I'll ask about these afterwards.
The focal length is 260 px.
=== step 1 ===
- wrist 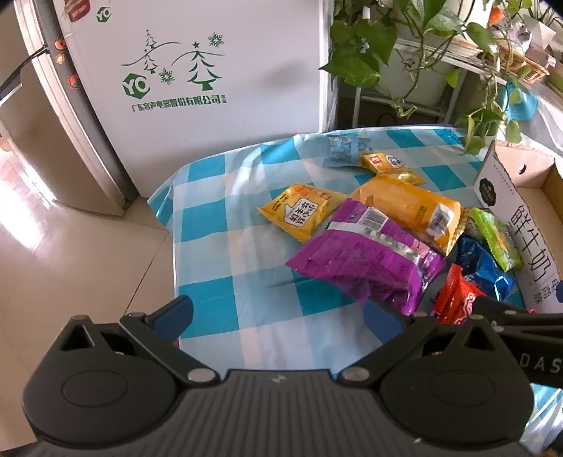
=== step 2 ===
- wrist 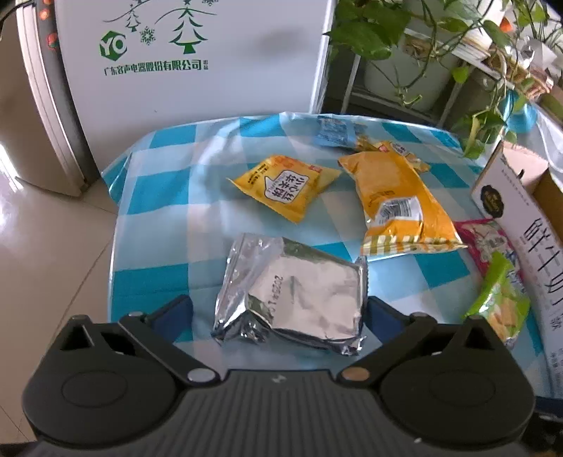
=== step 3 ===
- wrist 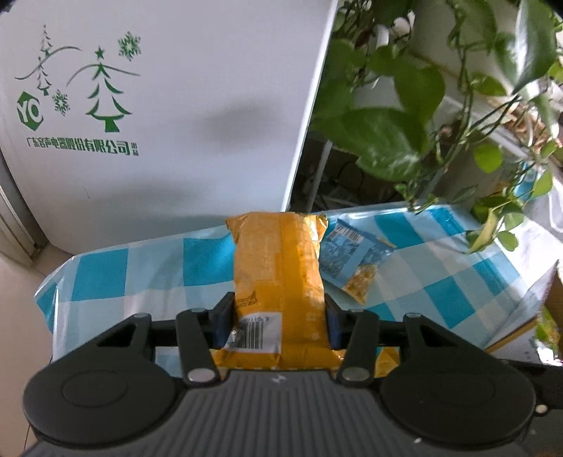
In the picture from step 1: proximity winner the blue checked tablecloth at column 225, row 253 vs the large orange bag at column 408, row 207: the large orange bag
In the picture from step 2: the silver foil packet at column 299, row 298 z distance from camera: 12.5 centimetres
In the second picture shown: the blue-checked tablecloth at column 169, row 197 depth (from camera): 21.0 centimetres
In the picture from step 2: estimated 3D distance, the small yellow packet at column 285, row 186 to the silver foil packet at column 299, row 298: 11.0 centimetres
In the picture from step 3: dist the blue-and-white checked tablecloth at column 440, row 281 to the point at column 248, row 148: 24.6 centimetres
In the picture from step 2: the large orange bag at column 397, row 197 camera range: 16.4 centimetres
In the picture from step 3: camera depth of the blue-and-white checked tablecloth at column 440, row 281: 25.2 centimetres
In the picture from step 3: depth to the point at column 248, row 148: 21.0 centimetres
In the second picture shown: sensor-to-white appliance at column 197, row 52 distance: 29.3 centimetres
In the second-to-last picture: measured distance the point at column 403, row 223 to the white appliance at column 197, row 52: 34.8 centimetres
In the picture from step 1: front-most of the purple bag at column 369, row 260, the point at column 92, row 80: the purple bag at column 369, row 260
